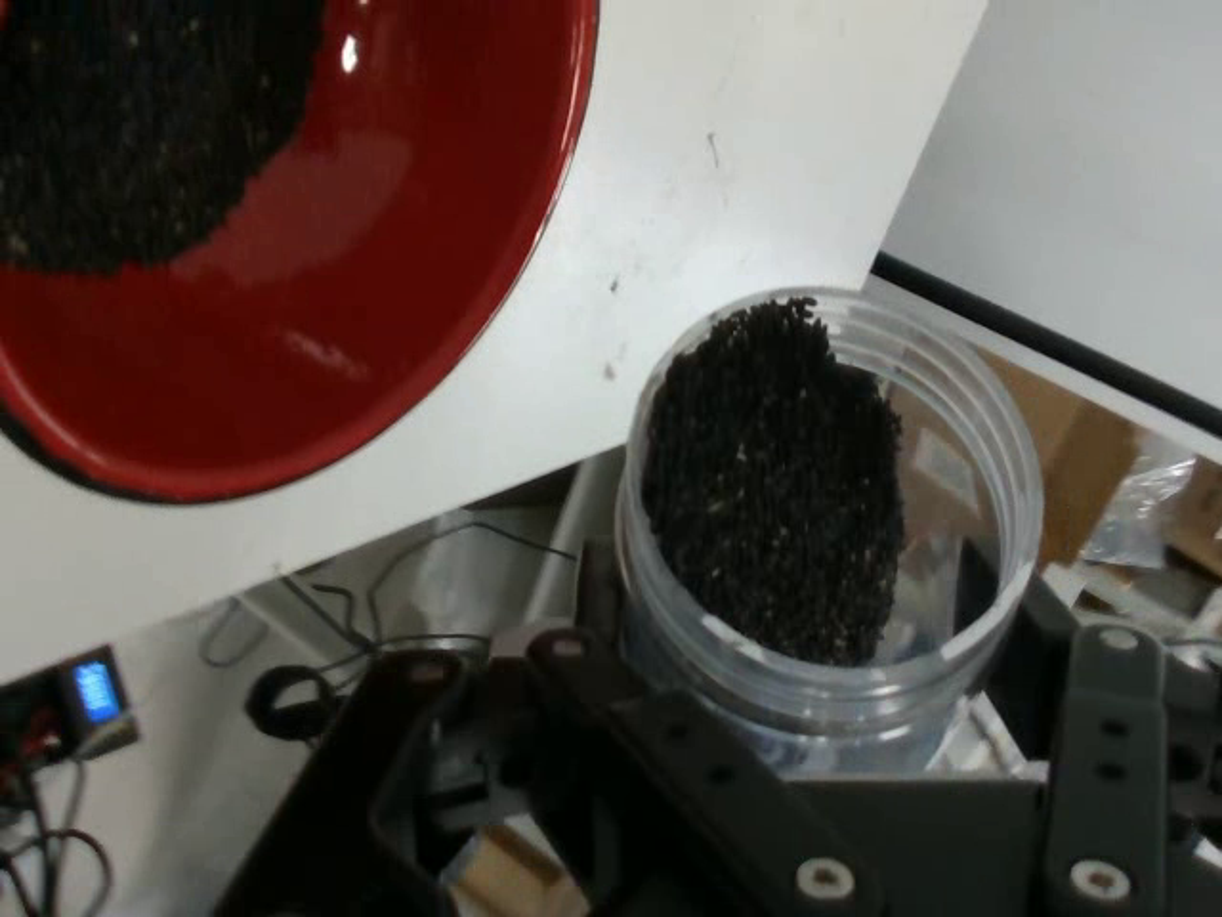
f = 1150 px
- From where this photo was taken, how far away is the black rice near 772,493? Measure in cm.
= 19
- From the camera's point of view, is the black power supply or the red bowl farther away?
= black power supply
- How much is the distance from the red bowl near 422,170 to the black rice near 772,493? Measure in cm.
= 14
